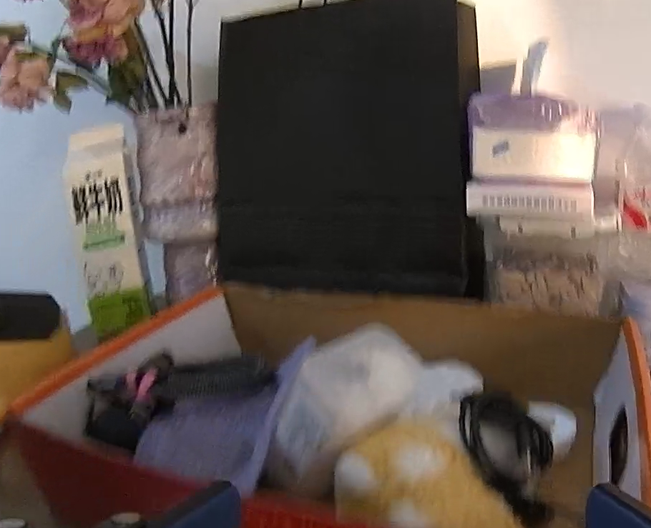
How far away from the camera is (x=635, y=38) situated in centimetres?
43.6

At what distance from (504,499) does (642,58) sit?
0.46m

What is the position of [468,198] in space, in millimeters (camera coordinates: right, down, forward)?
(108, -52, 396)

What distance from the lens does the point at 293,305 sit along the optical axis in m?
0.42

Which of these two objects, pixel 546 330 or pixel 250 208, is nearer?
pixel 546 330

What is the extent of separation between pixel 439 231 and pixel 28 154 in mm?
767

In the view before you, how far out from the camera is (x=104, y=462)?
21.6 centimetres

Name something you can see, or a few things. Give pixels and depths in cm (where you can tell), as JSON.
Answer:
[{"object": "tall black paper bag", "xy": [345, 133], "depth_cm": 47.6}, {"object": "black coiled cord", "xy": [503, 433]}, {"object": "white crumpled plastic bag", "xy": [356, 397], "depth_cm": 23.6}]

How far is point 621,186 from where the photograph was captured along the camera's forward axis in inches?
17.49

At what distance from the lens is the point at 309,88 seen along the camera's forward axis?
485 millimetres

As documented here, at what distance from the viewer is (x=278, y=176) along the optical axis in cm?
51.9

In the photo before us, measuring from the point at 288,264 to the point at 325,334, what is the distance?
13.6cm

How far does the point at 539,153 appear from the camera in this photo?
384mm

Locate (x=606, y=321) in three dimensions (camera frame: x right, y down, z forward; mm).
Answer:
(185, 33, 316)

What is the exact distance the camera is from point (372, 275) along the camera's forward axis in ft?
1.63

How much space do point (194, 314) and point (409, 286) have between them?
0.631 feet

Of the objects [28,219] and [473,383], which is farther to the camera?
[28,219]
